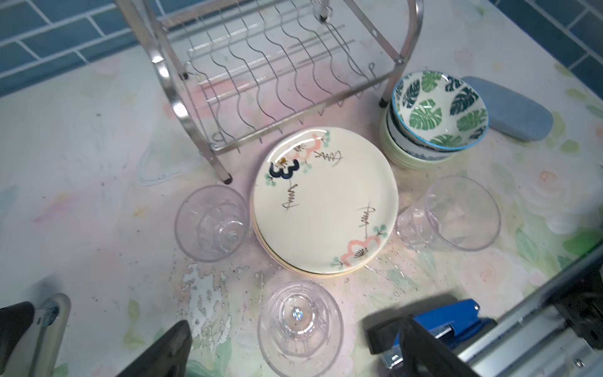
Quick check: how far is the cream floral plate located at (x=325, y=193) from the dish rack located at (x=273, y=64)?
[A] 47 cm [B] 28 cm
B

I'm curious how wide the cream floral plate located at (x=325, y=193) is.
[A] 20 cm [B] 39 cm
A

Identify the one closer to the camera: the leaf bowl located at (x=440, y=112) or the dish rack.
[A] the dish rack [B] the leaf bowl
B

